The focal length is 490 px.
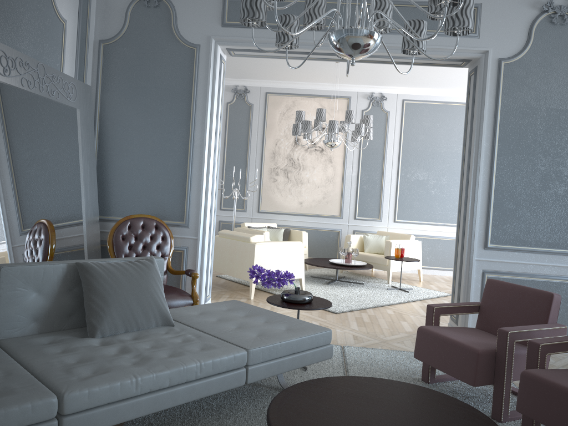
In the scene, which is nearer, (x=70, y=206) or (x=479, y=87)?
(x=70, y=206)

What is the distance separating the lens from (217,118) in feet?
13.0

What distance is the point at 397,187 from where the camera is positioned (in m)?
7.35

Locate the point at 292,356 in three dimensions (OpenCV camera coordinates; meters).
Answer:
(0.04, 0.73, 2.35)

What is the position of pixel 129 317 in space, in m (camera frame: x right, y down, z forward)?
(-0.71, 0.52, 2.26)

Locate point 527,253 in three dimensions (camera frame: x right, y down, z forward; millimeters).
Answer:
(1837, 369, 3714)

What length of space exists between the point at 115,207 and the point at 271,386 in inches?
80.7

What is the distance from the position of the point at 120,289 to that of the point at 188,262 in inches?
64.6

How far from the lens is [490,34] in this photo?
370cm

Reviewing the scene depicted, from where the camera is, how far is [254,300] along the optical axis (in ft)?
15.7

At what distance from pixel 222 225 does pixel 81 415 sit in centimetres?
597

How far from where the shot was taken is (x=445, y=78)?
6586mm

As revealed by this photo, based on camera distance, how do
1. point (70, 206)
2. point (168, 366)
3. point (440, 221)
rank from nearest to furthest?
1. point (168, 366)
2. point (70, 206)
3. point (440, 221)

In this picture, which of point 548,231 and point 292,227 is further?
point 292,227

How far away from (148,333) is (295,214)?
5.27 metres

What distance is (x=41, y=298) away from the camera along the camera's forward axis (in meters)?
2.18

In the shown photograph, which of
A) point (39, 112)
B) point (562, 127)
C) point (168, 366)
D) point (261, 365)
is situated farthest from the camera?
point (562, 127)

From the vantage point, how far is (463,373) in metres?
2.46

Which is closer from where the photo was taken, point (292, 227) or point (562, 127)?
point (562, 127)

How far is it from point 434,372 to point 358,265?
3.16 meters

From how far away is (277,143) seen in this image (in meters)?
7.48

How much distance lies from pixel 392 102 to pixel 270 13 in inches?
155

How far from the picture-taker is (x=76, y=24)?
3639 millimetres
